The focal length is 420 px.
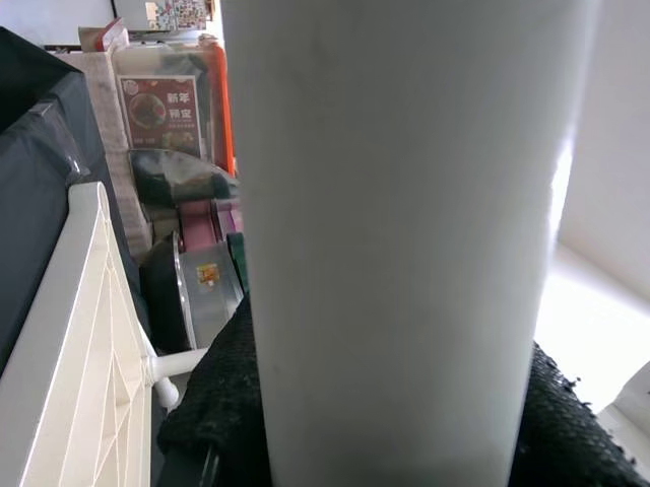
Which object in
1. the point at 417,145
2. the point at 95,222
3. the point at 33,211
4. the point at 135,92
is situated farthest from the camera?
the point at 135,92

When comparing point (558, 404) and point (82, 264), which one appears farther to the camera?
point (82, 264)

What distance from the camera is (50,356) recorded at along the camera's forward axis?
1.084 feet

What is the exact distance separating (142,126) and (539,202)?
3.872 ft

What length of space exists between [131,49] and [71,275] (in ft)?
2.705

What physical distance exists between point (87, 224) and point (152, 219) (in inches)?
31.39

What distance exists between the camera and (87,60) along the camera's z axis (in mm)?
923

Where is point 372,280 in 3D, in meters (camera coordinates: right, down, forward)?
(0.006, 0.005, 0.051)

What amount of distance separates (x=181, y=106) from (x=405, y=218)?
116.8 cm

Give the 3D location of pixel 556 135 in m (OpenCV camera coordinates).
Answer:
(0.027, -0.013, 0.048)

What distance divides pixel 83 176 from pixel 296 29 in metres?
0.624

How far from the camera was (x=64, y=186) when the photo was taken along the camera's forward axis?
49.0cm

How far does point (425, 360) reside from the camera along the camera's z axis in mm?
54

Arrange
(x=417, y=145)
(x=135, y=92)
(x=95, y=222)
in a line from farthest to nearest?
(x=135, y=92)
(x=95, y=222)
(x=417, y=145)

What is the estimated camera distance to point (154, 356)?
74.9 cm

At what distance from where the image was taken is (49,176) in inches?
17.33

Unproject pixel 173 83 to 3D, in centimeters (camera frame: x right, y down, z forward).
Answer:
(-39.5, -41.2, 105.7)

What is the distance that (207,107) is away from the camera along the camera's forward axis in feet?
3.703

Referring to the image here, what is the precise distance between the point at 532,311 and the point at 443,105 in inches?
1.27

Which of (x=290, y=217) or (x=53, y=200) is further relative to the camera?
(x=53, y=200)

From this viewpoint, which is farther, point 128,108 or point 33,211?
point 128,108

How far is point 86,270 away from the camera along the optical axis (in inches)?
17.29

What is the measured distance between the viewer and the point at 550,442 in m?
0.059
